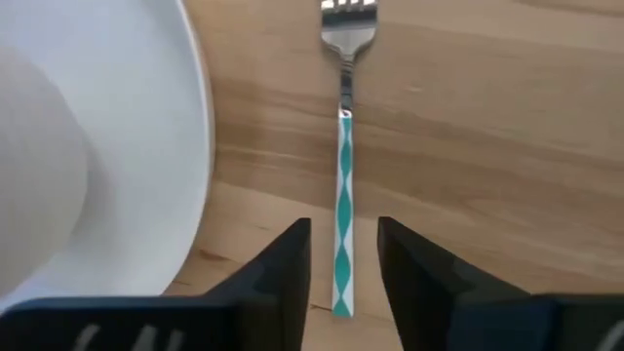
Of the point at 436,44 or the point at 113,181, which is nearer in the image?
the point at 436,44

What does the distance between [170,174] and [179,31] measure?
0.255ft

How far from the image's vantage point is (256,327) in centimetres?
4.4

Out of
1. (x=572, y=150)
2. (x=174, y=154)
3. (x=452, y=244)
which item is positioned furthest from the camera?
(x=174, y=154)

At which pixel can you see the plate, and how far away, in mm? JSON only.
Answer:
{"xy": [136, 127], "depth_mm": 181}

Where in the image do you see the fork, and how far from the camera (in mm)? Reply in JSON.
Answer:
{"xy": [342, 146], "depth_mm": 152}

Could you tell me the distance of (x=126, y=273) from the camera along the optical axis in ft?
0.68

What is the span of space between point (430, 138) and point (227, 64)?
105 mm

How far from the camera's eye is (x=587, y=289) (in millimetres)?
143

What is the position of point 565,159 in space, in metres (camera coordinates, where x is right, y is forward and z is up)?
(0.104, 0.132, 0.007)

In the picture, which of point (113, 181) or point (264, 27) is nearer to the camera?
point (264, 27)

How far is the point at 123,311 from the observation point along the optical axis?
1.40 inches

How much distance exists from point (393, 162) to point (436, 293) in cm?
9.2

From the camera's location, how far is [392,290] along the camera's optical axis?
91 millimetres

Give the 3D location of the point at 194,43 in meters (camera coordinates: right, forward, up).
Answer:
(-0.051, 0.131, 0.055)

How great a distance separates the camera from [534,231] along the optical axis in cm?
14.2

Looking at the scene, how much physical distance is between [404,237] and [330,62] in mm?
92

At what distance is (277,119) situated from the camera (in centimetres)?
15.9

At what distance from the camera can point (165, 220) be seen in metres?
0.19
